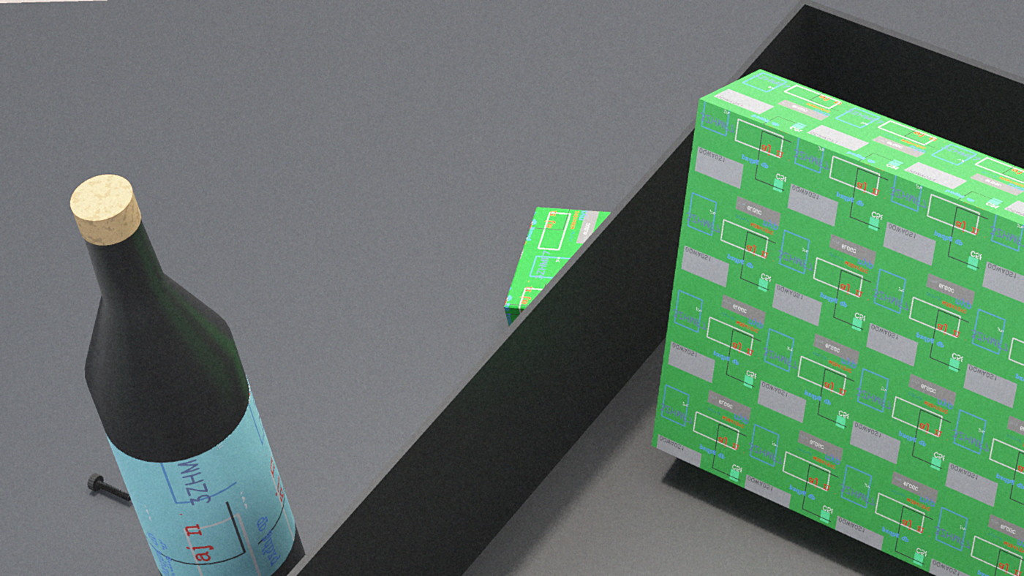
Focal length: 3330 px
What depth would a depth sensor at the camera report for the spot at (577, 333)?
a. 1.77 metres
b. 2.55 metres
a.
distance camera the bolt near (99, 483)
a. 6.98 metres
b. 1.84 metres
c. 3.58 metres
b.
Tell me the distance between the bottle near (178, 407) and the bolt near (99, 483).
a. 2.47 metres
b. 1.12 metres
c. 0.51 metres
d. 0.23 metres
d.
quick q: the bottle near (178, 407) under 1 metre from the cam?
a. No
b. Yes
a.
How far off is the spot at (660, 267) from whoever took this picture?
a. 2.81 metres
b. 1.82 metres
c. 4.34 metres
b.
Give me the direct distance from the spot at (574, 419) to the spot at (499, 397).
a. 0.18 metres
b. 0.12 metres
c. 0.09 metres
c.
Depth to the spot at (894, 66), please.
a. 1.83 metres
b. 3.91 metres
a.
